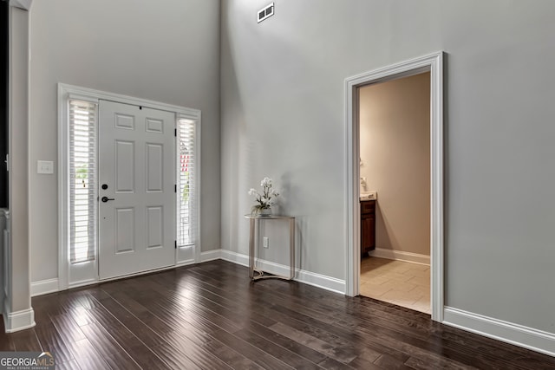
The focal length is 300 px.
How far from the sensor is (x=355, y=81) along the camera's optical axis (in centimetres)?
306

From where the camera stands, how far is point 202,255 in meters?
4.54

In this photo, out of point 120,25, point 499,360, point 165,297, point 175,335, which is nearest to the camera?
point 499,360

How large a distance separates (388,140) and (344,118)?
1907 mm

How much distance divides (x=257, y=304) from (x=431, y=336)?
1481 mm

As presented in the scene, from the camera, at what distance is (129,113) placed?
3803 millimetres

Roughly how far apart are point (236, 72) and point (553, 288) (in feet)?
13.8

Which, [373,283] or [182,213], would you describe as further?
[182,213]

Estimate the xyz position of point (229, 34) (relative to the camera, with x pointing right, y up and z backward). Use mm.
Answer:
(-729, 2287, -4617)

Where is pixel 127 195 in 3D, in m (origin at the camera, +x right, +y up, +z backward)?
(-1.86, -0.13, -3.79)

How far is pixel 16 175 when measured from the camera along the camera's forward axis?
2443mm

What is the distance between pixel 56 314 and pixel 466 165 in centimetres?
368

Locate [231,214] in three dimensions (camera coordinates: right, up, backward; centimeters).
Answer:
(-69, -44, -459)

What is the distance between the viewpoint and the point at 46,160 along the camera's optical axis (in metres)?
3.22

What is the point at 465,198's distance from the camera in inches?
94.7

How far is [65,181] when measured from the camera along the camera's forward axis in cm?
332

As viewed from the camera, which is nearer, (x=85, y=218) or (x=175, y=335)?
(x=175, y=335)

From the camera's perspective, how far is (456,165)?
96.1 inches

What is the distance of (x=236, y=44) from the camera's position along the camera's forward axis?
449 cm

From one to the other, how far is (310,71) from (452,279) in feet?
8.27

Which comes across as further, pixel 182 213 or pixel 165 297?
pixel 182 213

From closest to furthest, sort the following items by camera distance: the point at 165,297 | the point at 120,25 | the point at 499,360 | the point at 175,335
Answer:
1. the point at 499,360
2. the point at 175,335
3. the point at 165,297
4. the point at 120,25

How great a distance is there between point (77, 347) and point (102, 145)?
2236mm
